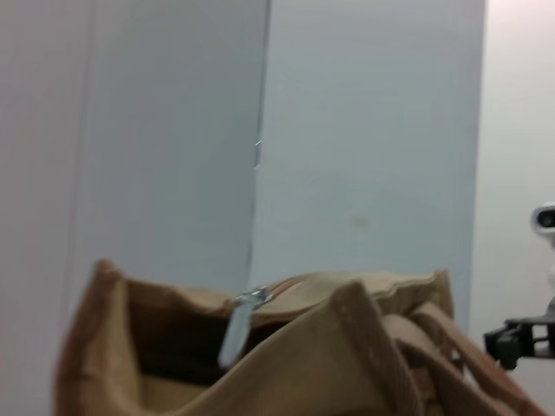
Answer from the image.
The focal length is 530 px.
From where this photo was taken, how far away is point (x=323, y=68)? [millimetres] 1030mm
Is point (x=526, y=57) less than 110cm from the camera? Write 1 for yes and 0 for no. 0
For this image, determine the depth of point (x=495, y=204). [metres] 1.374m
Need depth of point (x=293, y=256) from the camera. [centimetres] 101.4cm
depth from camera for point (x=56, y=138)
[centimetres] 67.1cm
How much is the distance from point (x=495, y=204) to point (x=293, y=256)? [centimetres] 65.3cm
